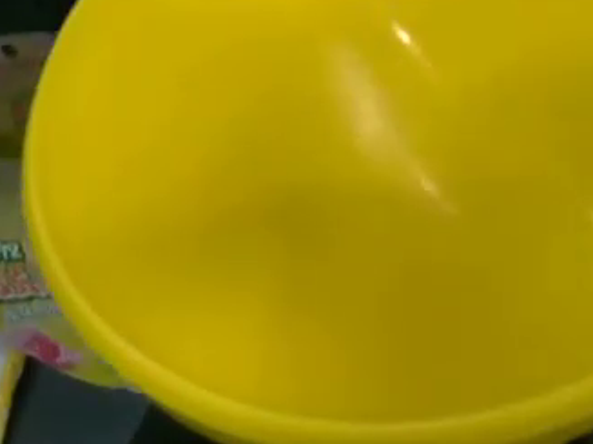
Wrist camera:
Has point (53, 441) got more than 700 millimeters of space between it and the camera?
No.
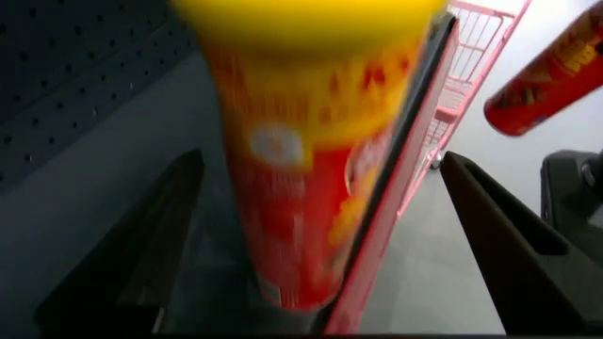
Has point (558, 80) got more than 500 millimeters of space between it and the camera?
No.
